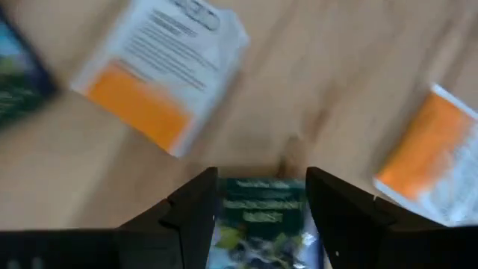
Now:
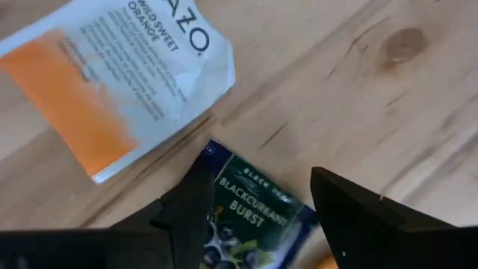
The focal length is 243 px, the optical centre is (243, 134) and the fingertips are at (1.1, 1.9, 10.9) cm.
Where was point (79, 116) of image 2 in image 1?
[147, 110]
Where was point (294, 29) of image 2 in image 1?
out of view
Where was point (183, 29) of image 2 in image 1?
[195, 19]
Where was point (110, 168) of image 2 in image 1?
[180, 140]
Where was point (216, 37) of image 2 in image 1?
[222, 14]
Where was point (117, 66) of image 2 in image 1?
[161, 64]
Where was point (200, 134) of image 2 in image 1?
[238, 96]
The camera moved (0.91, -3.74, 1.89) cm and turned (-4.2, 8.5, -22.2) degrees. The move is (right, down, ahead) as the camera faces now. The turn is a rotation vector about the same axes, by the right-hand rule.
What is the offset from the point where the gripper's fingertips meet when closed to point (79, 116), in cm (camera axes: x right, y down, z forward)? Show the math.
Match in image 1: (147, 110)
Lens distortion: small
Corrected for the turn = (147, 110) rotated by (4.2, -8.5, 22.2) degrees = (123, 45)
Disparity in y = 45 - 116 = -71 px
Pixels from centre = 45 - 134 = -89 px
Depth = (focal length · move down - pixels from centre · move ahead) / disparity = (243 · (-3.74) - (-89) · 1.89) / (-71) = (-908.82 - (-168.21)) / (-71) = -740.61 / (-71) = 10.4 cm
Right of the camera = (x - centre x) · depth / focal length = (79 - 243) · 10.4 / 243 = -7.0 cm
Down from the camera = (y - centre y) · depth / focal length = (116 - 134) · 10.4 / 243 = -0.8 cm
Offset = (right, down, depth) - fingertips = (-7.0, -0.8, 10.4) - (1.1, 1.9, 10.9) = (-8.1, -2.7, -0.5) cm
Between the fingers? no
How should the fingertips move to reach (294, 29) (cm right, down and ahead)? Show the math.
Match in image 1: out of view, so can't triangulate
Depth ≈ 11.9 cm
Right of the camera = (x - centre x) · depth / focal length = (294 - 243) · 11.9 / 243 = 2.5 cm
Down from the camera = (y - centre y) · depth / focal length = (29 - 134) · 11.9 / 243 = -5.1 cm
Offset = (right, down, depth) - fingertips = (2.5, -5.1, 11.9) - (1.1, 1.9, 10.9) = (1.4, -7.0, 1.0) cm
Between the fingers? no
